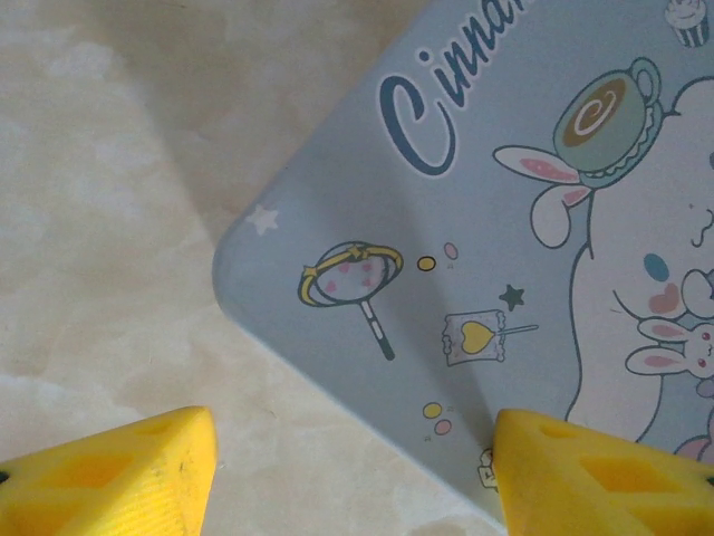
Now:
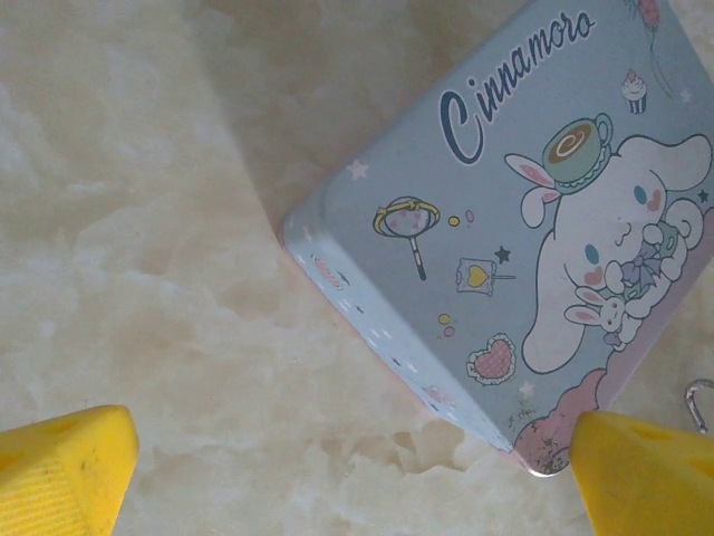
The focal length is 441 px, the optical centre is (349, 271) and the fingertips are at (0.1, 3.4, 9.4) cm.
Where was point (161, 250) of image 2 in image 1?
[37, 345]
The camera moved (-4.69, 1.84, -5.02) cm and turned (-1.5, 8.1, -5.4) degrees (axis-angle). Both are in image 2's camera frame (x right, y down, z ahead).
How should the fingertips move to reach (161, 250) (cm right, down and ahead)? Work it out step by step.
Same point in image 1: (37, 345)
Lens distortion: small
Corrected for the turn = (37, 345) rotated by (1.5, -8.1, 5.4) degrees = (-72, 305)
Disparity in x = -72 - 161 = -233 px
Pixels from centre = -72 - 349 = -421 px
Depth = (focal length * move right - pixels from centre * move ahead) / disparity = (441 * (-4.69) - (-421) * (-5.02)) / (-233) = (-2068.29 - 2113.42) / (-233) = -4181.71 / (-233) = 17.9 cm
Right of the camera = (x - centre x) * depth / focal length = (161 - 349) * 17.9 / 441 = -7.6 cm
Down from the camera = (y - centre y) * depth / focal length = (250 - 271) * 17.9 / 441 = -0.9 cm
Offset = (right, down, depth) - fingertips = (-7.6, -0.9, 17.9) - (0.1, 3.4, 9.4) = (-7.7, -4.3, 8.5) cm
Between the fingers? no
